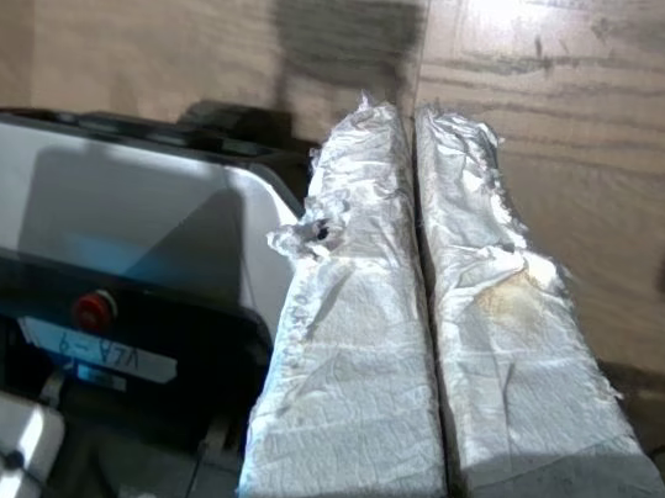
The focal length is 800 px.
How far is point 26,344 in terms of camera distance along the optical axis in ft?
1.906

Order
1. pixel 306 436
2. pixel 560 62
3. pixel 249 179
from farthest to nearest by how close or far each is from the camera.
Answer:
pixel 560 62
pixel 249 179
pixel 306 436

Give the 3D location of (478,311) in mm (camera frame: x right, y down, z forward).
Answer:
(16, 7, 87)

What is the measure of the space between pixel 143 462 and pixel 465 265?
51.0 centimetres

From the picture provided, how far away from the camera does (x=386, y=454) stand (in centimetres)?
7.3

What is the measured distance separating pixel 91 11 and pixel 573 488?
83.9 cm

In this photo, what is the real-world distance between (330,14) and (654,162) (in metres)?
0.323

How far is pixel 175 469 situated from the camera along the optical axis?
0.560 meters

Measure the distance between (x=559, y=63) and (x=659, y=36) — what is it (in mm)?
84

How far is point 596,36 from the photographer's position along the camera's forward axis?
66.2cm

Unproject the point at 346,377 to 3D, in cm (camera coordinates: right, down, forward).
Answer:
(0.1, 1.3, 7.9)

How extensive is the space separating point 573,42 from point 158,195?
0.380 m

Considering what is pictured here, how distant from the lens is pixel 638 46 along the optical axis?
65.3cm

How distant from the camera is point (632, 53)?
0.656 m

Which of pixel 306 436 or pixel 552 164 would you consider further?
pixel 552 164

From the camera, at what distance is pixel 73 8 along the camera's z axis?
82.4 cm

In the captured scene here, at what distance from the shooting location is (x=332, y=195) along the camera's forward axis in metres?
0.099

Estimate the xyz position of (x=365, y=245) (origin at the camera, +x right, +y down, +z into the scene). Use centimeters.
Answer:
(0.4, 0.0, 9.2)

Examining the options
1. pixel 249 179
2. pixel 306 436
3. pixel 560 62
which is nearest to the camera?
pixel 306 436

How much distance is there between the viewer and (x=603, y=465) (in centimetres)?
7.4

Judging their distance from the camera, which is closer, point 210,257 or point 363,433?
point 363,433

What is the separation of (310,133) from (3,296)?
1.068ft
